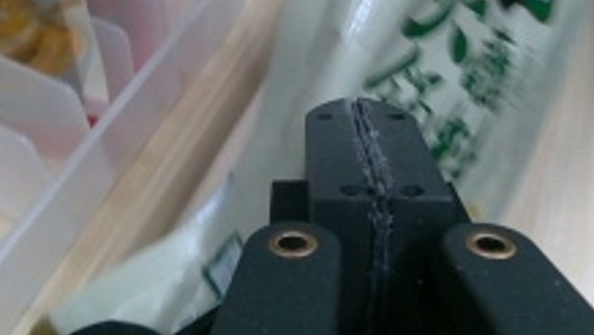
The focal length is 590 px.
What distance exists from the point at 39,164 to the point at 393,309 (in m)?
0.14

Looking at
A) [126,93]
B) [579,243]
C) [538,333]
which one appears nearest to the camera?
[538,333]

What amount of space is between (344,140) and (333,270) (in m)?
0.04

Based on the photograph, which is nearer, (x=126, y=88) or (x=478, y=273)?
(x=478, y=273)

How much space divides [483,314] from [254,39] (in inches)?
9.80

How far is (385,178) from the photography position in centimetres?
8.6

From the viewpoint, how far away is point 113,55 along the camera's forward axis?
0.21 metres

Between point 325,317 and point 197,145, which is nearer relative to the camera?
point 325,317

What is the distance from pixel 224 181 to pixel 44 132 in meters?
0.07

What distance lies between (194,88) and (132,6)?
60 mm

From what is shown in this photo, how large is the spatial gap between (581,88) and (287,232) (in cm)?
26.7

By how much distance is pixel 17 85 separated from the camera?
0.649 ft

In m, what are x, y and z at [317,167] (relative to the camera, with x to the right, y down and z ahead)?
(0.003, 0.000, 0.090)

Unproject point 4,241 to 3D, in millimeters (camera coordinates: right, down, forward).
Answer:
(-82, 20, 169)

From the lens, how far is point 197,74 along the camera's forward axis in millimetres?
276

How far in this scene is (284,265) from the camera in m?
0.07

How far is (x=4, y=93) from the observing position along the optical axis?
207 mm

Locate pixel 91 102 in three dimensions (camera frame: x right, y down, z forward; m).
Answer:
(-0.075, -0.024, 0.215)

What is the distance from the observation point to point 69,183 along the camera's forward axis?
7.44 inches

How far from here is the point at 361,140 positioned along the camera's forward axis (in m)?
0.10

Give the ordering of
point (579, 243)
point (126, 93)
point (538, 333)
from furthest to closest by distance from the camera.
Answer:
1. point (579, 243)
2. point (126, 93)
3. point (538, 333)

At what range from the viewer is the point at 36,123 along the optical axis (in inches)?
8.35
